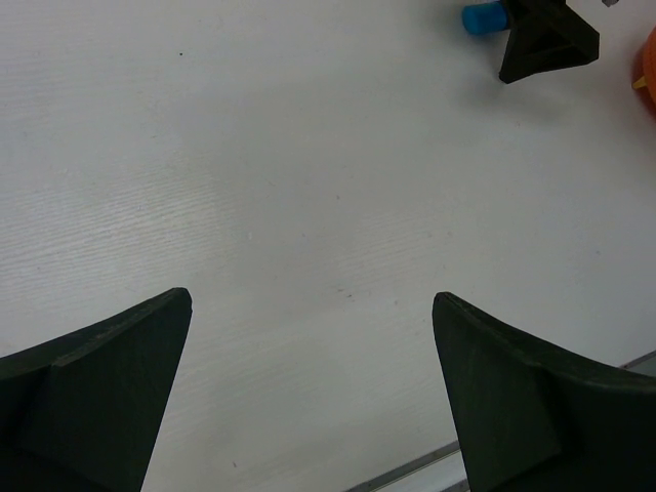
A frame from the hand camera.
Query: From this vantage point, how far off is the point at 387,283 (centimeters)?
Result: 29.2 centimeters
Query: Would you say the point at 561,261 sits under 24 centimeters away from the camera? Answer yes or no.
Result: No
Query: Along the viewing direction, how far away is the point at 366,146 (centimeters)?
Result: 30.9 centimeters
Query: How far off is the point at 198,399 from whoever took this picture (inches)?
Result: 9.9 inches
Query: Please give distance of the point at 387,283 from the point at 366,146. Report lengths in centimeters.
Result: 10.7 centimeters
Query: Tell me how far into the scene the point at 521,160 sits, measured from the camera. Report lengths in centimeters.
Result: 33.9 centimeters
